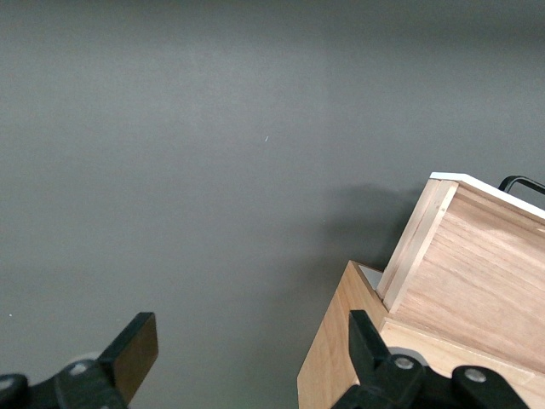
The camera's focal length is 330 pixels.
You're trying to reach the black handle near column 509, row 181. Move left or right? right
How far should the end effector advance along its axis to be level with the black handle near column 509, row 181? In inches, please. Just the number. 10.0
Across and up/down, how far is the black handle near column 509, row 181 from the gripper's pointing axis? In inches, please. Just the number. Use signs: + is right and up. [11.9, 2.9]
